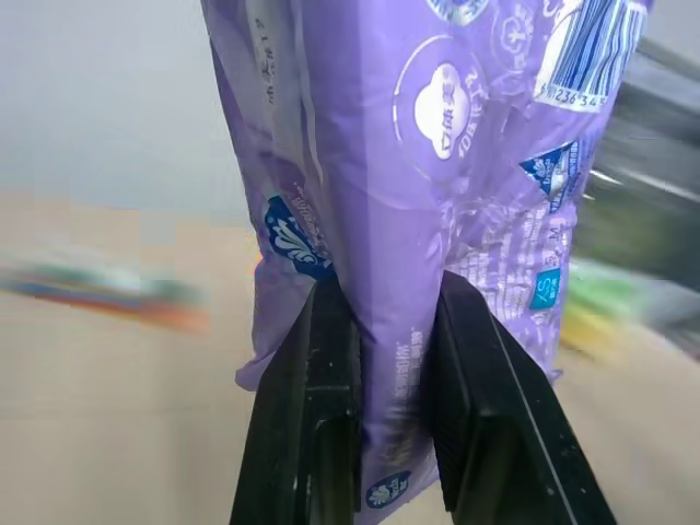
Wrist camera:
Input: Estimate the camera's range to the spot at pixel 538,261. In centimetres, please. Answer in a sentence.
Output: The estimated depth of the spot at pixel 538,261 from the camera is 11.6 centimeters.
Input: depth of the spot at pixel 410,458
In centimetres, please. Answer in a sentence.
Output: In this image, the depth of the spot at pixel 410,458 is roughly 8.0 centimeters.
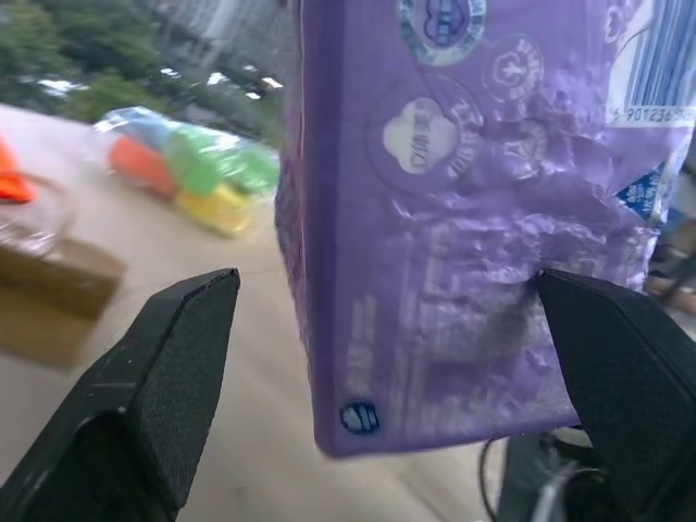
Input: Estimate the camera's range to the spot at pixel 476,343. In centimetres, please. Answer in a sentence.
Output: The estimated depth of the spot at pixel 476,343 from the camera is 10.2 centimeters.
Input: depth of the spot at pixel 174,132
In centimetres, please. Answer in a sentence.
Output: In this image, the depth of the spot at pixel 174,132 is roughly 50.5 centimeters.
